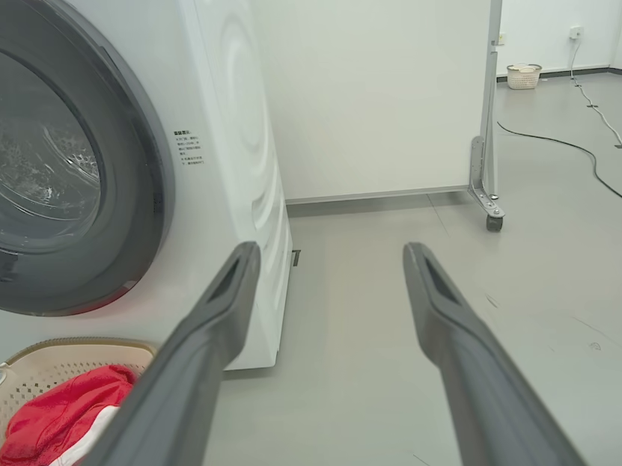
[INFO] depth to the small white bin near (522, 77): 271.5 cm
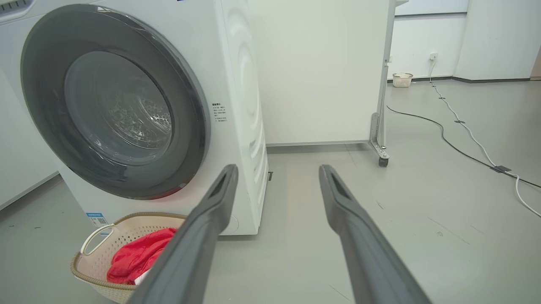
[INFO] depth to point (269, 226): 81.5 cm
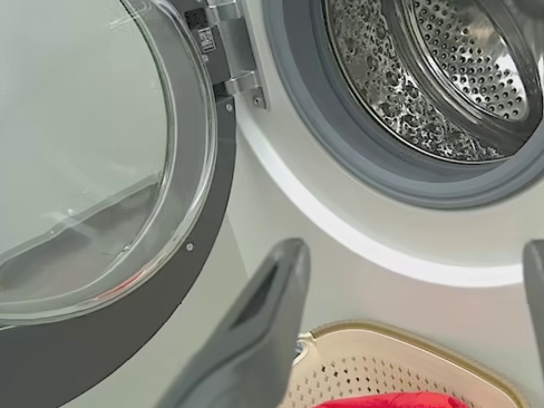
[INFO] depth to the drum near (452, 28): 48.7 cm
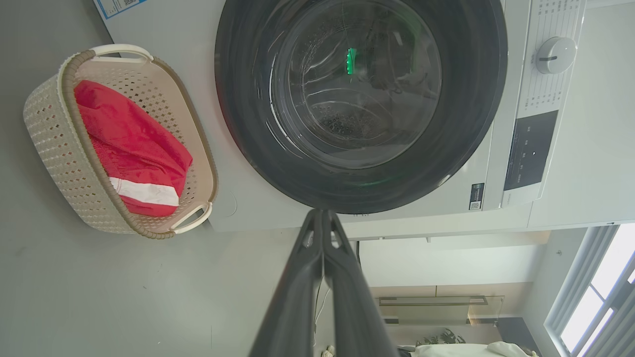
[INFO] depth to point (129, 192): 36.1 cm
